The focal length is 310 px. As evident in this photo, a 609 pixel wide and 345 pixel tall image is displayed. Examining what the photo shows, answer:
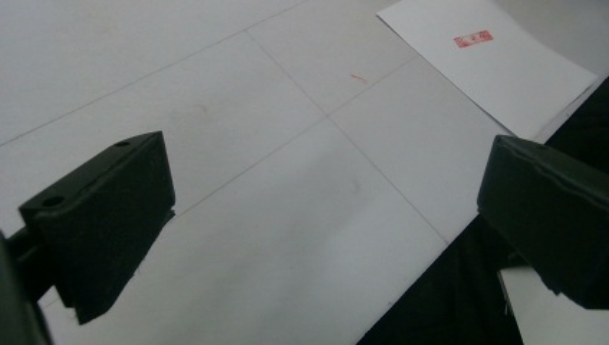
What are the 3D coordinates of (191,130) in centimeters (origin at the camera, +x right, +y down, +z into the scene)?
(-6.6, -2.5, 18.5)

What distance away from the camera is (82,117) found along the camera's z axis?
0.590 feet

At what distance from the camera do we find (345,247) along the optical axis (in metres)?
0.168

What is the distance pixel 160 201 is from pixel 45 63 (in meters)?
0.179

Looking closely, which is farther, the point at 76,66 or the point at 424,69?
the point at 424,69

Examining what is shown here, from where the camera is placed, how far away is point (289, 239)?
166 millimetres

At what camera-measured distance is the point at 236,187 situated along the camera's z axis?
0.174 meters

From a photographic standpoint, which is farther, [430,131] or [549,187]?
[430,131]

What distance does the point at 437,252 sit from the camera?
0.173 metres

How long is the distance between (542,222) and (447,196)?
0.124 metres

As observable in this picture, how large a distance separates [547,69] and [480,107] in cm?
8.0

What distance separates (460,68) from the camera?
23.4cm

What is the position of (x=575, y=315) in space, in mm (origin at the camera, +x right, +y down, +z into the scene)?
(160, 84, 181)

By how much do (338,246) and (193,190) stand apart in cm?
8.5

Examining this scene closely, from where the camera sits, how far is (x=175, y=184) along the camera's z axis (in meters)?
0.170

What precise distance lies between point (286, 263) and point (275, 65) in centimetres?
13.3

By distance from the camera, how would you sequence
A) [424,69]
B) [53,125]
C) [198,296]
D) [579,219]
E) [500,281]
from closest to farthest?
[579,219], [198,296], [53,125], [500,281], [424,69]

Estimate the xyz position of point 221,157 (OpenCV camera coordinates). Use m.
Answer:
(-0.047, -0.008, 0.181)

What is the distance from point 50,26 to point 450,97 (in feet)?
0.904

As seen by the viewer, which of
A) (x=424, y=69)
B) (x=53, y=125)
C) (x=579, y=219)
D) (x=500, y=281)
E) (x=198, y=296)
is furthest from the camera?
(x=424, y=69)

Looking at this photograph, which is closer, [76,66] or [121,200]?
[121,200]

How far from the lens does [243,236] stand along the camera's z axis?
6.43 inches

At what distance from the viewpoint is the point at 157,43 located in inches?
8.23
